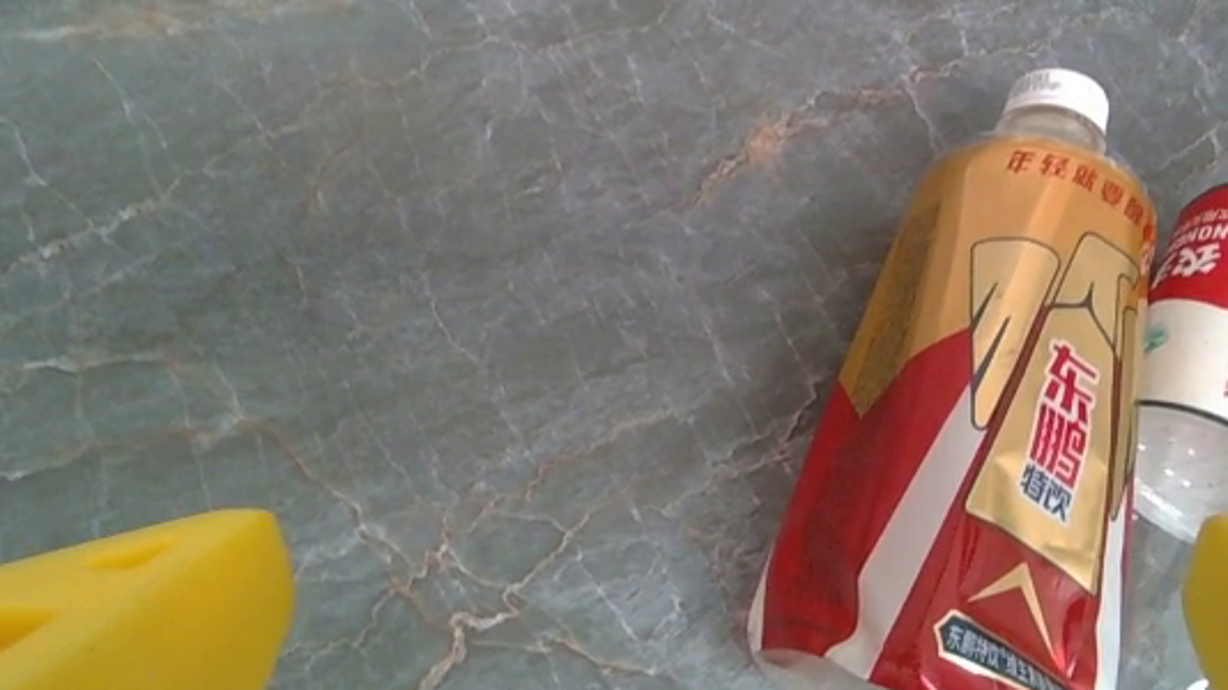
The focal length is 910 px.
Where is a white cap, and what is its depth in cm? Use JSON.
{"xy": [1065, 90], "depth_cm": 26.0}
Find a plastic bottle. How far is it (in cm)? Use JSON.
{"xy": [937, 603], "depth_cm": 16.9}
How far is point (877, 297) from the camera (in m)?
0.24
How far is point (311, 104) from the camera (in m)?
0.23
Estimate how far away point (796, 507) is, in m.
0.21
